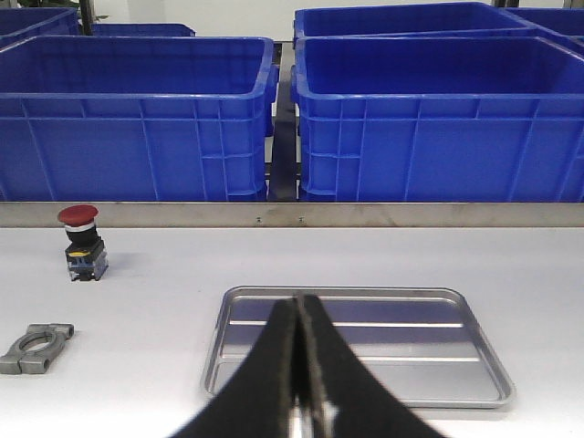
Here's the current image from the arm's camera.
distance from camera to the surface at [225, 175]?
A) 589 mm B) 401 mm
A
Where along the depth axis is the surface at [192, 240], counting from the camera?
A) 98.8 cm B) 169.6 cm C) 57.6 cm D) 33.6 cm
C
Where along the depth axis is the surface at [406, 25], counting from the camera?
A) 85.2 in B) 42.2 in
B
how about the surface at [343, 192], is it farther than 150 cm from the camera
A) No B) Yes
A
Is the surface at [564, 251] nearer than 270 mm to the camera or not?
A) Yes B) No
B
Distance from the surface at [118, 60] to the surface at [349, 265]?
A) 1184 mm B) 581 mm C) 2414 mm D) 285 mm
B
